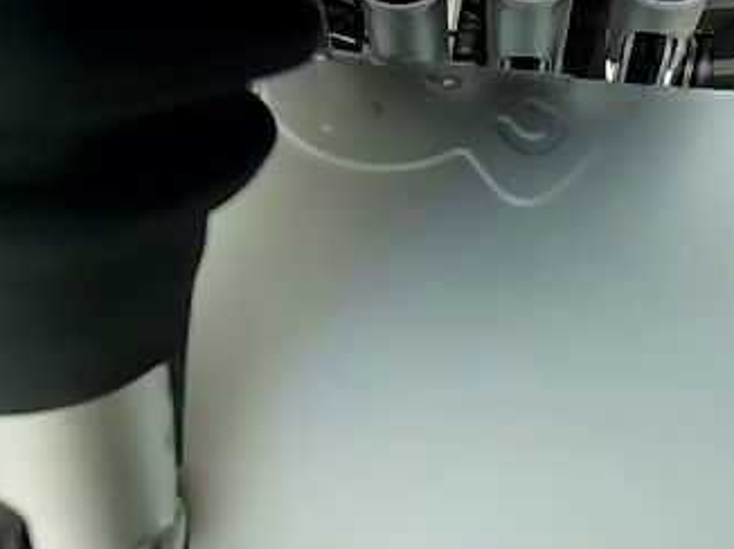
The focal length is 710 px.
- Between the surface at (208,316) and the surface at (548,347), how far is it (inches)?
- ~1.8 inches.
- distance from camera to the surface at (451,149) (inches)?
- ~3.9 inches.
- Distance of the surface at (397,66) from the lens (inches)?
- ~4.1 inches.
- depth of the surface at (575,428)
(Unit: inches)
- ~3.6 inches.
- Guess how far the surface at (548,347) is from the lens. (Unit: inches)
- ~3.6 inches.
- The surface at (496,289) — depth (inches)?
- ~3.7 inches.
